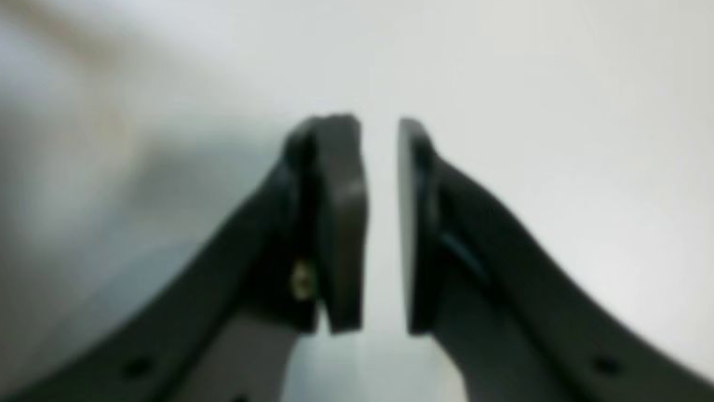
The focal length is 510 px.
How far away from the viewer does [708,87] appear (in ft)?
0.520

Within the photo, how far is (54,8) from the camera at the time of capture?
15.5 cm

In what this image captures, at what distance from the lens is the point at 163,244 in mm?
149

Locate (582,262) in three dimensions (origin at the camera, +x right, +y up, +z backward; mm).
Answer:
(68, -19, -152)

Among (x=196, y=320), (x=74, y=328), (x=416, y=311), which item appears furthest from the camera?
(x=74, y=328)

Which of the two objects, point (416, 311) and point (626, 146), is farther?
point (626, 146)

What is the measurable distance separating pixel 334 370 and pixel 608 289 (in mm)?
85

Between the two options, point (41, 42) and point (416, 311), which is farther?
point (41, 42)

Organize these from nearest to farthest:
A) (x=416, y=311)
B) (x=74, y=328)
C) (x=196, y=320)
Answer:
(x=196, y=320) → (x=416, y=311) → (x=74, y=328)

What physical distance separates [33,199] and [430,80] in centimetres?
12.1

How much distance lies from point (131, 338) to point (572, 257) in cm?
12.8

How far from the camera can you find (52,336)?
0.145 meters

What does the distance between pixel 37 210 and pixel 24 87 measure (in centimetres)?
3.7

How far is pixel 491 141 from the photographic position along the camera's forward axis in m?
0.155

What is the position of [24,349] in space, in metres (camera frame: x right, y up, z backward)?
(-0.091, -0.041, -0.144)

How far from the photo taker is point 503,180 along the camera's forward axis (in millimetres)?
154

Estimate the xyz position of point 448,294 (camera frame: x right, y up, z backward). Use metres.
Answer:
(0.016, -0.016, -0.088)

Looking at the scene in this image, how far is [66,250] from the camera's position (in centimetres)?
14.8

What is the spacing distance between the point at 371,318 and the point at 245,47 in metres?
0.089

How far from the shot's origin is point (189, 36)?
0.155 meters

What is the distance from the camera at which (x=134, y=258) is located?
5.84 inches

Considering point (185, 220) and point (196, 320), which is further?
point (185, 220)
